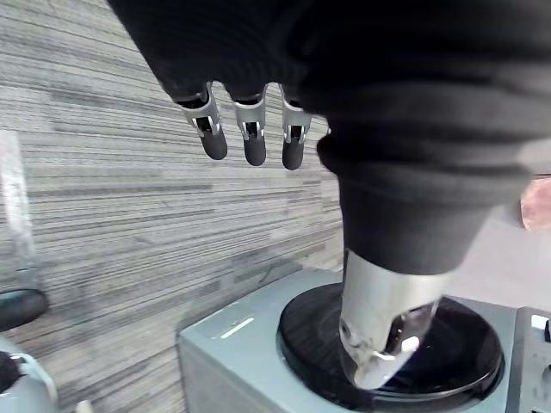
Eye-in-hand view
Check whether pixel (x=134, y=173) lies at a greater depth than pixel (x=60, y=195). Reply YES or NO.
YES
What's the spatial distance between pixel (x=134, y=173) and pixel (x=187, y=101)? Answer in cm.
about 55.1 cm
Quick one: depth of pixel (x=11, y=101)? Answer in cm.
about 44.0 cm
Looking at this photo, what's the depth of pixel (x=160, y=305)? Answer in cm.
about 62.9 cm
How far away does pixel (x=399, y=363) sit from the point where this was shot? Answer in cm.
about 9.3 cm
